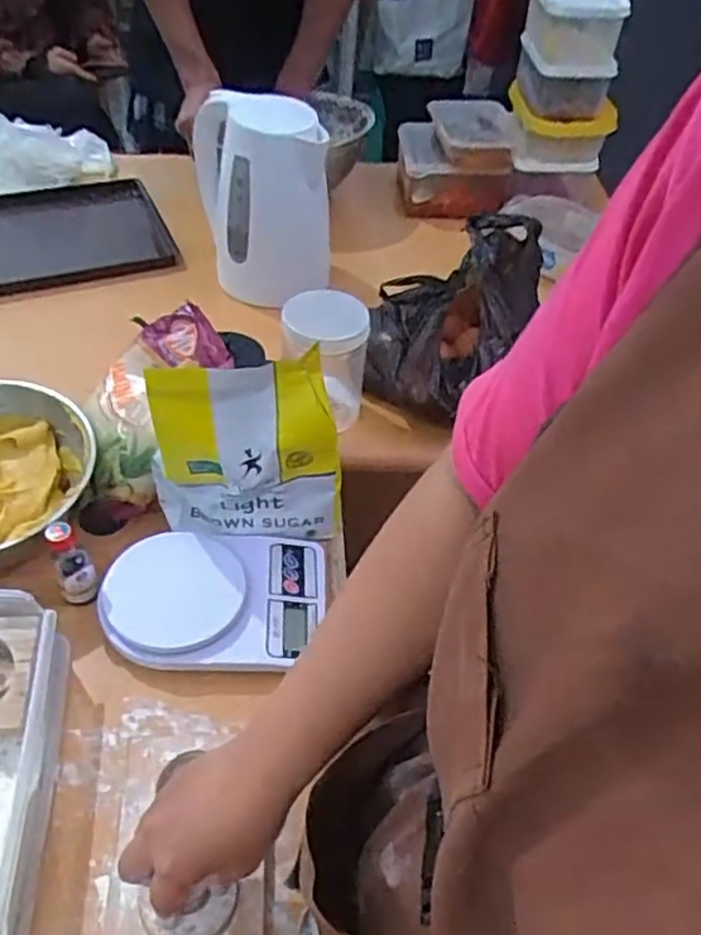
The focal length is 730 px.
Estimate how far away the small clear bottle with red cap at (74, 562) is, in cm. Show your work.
Edge pixels: (60, 520), (86, 604)
Physical size ~ 7.8 cm
Size in the image = sqrt((86 - 60)**2 + (604 - 520)**2) = 88 px
Depth = focal length * physical size / size in the image = 730 * 7.8 / 88 = 64.7 cm
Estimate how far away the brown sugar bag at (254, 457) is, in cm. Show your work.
Edge pixels: (153, 462), (340, 462)
Physical size ~ 16.7 cm
Size in the image = 340 - 153 = 187 px
Depth = focal length * physical size / size in the image = 730 * 16.7 / 187 = 65.2 cm
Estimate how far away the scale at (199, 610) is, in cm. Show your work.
Edge pixels: (98, 595), (327, 610)
Physical size ~ 20.5 cm
Size in the image = sqrt((327 - 98)**2 + (610 - 595)**2) = 229 px
Depth = focal length * physical size / size in the image = 730 * 20.5 / 229 = 65.3 cm
